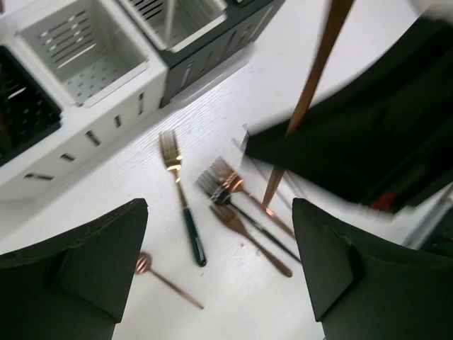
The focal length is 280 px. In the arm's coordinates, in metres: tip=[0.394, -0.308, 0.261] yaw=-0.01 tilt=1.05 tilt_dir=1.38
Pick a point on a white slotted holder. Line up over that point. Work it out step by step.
White slotted holder: at (195, 17)
Spot straight below the gripper: (171, 208)
Offset right in the picture ≈ 0.013 m
Offset up in the picture ≈ 0.222 m
Picture right, in the arm's axes = (cos(yaw), sin(yaw)) = (cos(-0.01), sin(-0.01)) = (1.000, -0.010)
Picture up, in the arm's axes = (-sin(yaw), cos(yaw)) = (0.010, 1.000)
Move = offset right × picture right + offset up × picture up = 0.013 × (1.000, -0.010) + 0.222 × (0.010, 1.000) = (0.015, 0.222) m
Target = tip + move = (0.394, -0.308) + (0.015, 0.222) = (0.409, -0.086) m
Distance to move = √(0.015² + 0.222²) = 0.223 m
Already lined up (within 0.02 m)? 0.223 ≥ 0.02, so no
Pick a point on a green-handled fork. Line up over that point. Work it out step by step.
Green-handled fork: at (172, 157)
Spot straight below the gripper: (171, 208)
Offset right in the picture ≈ -0.002 m
Offset up in the picture ≈ 0.069 m
Picture right, in the arm's axes = (cos(yaw), sin(yaw)) = (cos(-0.01), sin(-0.01)) = (1.000, -0.010)
Picture up, in the arm's axes = (-sin(yaw), cos(yaw)) = (0.010, 1.000)
Move = offset right × picture right + offset up × picture up = -0.002 × (1.000, -0.010) + 0.069 × (0.010, 1.000) = (-0.001, 0.069) m
Target = tip + move = (0.394, -0.308) + (-0.001, 0.069) = (0.393, -0.239) m
Distance to move = √((-0.001)² + 0.069²) = 0.069 m
Already lined up (within 0.02 m)? 0.069 ≥ 0.02, so no
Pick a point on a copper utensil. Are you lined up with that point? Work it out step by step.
Copper utensil: at (145, 260)
Spot straight below the gripper: (171, 208)
Offset right in the picture ≈ -0.033 m
Offset up in the picture ≈ -0.067 m
Picture right, in the arm's axes = (cos(yaw), sin(yaw)) = (cos(-0.01), sin(-0.01)) = (1.000, -0.010)
Picture up, in the arm's axes = (-sin(yaw), cos(yaw)) = (0.010, 1.000)
Move = offset right × picture right + offset up × picture up = -0.033 × (1.000, -0.010) + (-0.067) × (0.010, 1.000) = (-0.034, -0.067) m
Target = tip + move = (0.394, -0.308) + (-0.034, -0.067) = (0.360, -0.375) m
Distance to move = √((-0.034)² + (-0.067)²) = 0.075 m
Lined up (within 0.02 m)? 0.075 ≥ 0.02, so no
